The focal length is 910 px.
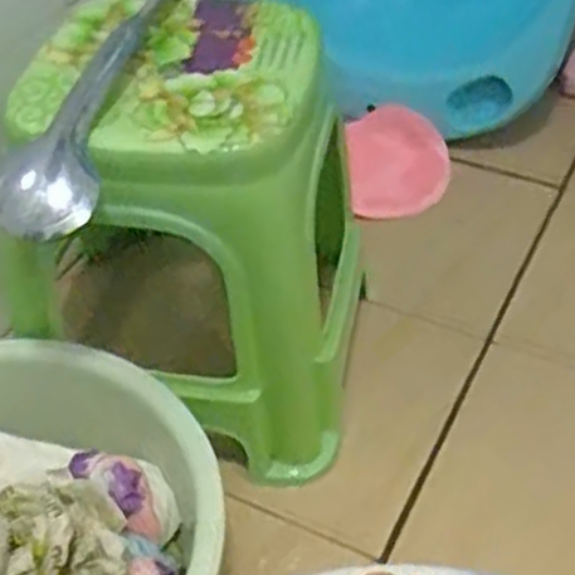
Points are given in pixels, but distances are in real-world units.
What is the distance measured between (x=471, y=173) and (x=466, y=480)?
0.453 meters

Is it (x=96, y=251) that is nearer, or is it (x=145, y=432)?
(x=145, y=432)

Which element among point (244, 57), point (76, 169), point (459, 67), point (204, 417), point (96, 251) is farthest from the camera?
point (459, 67)

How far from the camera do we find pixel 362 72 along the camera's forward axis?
1152 mm

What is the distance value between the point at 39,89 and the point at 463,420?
49.5 centimetres

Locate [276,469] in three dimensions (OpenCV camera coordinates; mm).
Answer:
(-11, 171, 852)

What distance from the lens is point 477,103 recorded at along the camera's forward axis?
1147 mm

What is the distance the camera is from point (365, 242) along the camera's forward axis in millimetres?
1034

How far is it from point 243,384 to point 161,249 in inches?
11.51

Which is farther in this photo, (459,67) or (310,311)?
(459,67)

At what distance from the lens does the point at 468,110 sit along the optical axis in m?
1.152

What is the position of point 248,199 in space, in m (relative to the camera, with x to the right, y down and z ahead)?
(-0.030, -0.068, 0.698)

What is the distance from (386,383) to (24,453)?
355 mm

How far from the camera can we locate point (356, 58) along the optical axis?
3.757ft

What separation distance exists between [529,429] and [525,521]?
0.093m

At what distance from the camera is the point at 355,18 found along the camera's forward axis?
1142 mm

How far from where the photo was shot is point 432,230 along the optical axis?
42.44 inches

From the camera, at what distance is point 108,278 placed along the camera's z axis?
3.416 ft

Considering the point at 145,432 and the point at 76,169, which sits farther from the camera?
the point at 145,432

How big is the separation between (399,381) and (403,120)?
415 millimetres

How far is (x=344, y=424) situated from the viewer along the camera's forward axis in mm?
873

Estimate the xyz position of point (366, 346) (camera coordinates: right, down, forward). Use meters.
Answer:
(0.081, 0.061, 0.937)

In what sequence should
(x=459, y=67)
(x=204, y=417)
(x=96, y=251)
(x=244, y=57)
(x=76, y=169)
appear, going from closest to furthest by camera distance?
(x=76, y=169) < (x=244, y=57) < (x=204, y=417) < (x=96, y=251) < (x=459, y=67)
